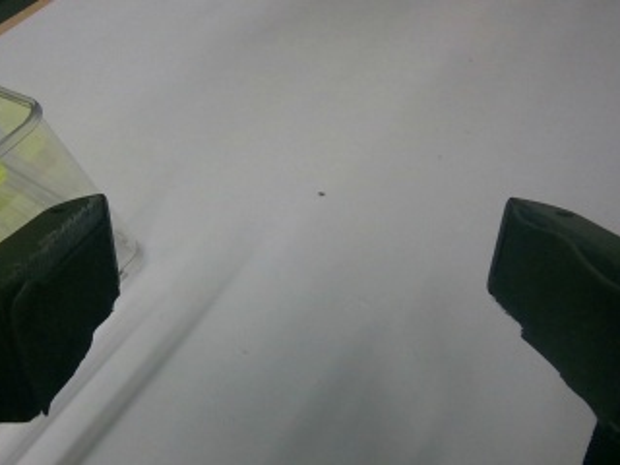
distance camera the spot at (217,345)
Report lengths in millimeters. 151 millimeters
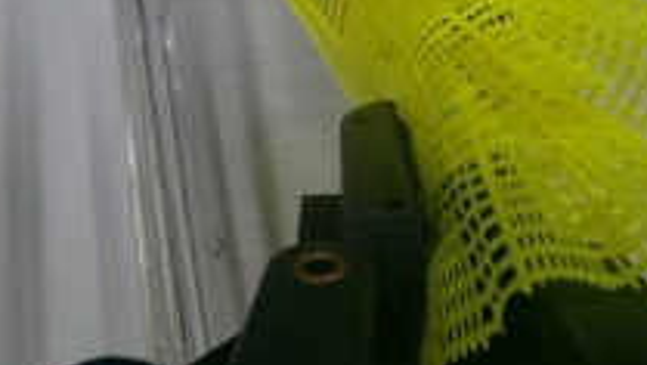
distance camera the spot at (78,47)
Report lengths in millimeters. 192 millimeters
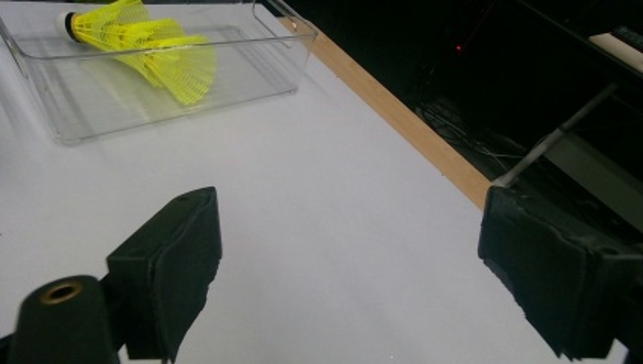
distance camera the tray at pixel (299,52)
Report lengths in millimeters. 355 millimeters
